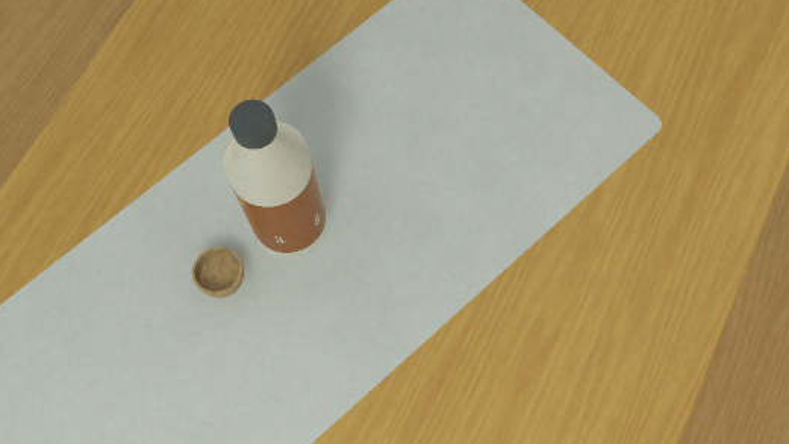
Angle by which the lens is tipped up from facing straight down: 24 deg
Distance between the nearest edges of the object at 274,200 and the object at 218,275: 0.021 meters
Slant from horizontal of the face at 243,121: 0 deg
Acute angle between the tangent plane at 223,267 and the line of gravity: 90 deg
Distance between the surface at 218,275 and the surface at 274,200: 0.125 meters
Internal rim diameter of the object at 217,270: 0.036 meters
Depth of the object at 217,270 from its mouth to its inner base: 0.012 meters
